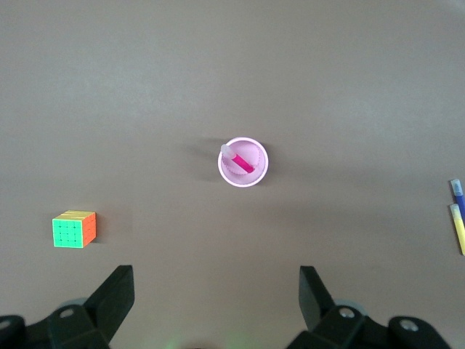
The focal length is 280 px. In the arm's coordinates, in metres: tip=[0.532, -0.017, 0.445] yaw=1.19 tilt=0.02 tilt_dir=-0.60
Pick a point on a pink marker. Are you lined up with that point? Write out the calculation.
Pink marker: at (243, 162)
Where the gripper would land: (230, 183)
Error right in the image: about 0.027 m
Error up in the image: about 0.048 m
Image right, in the arm's axes = (cos(yaw), sin(yaw)) = (cos(1.19), sin(1.19)) = (0.372, 0.928)
Image up, in the arm's axes = (-sin(yaw), cos(yaw)) = (-0.928, 0.372)
Move = error right * image right + error up * image up = 0.027 * (0.372, 0.928) + 0.048 * (-0.928, 0.372) = (-0.035, 0.043) m
Target = tip + move = (0.532, -0.017) + (-0.035, 0.043) = (0.497, 0.026) m
Length of the move = sqrt((-0.035)^2 + 0.043^2) = 0.055 m
Lined up (within 0.02 m)? 0.055 >= 0.02, so no
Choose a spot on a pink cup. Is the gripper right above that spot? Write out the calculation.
Pink cup: at (261, 163)
Where the gripper would land: (230, 183)
Error right in the image: about 0.062 m
Error up in the image: about 0.044 m
Image right, in the arm's axes = (cos(yaw), sin(yaw)) = (cos(1.19), sin(1.19)) = (0.372, 0.928)
Image up, in the arm's axes = (-sin(yaw), cos(yaw)) = (-0.928, 0.372)
Move = error right * image right + error up * image up = 0.062 * (0.372, 0.928) + 0.044 * (-0.928, 0.372) = (-0.018, 0.074) m
Target = tip + move = (0.532, -0.017) + (-0.018, 0.074) = (0.514, 0.057) m
Length of the move = sqrt((-0.018)^2 + 0.074^2) = 0.076 m
Lined up (within 0.02 m)? 0.076 >= 0.02, so no
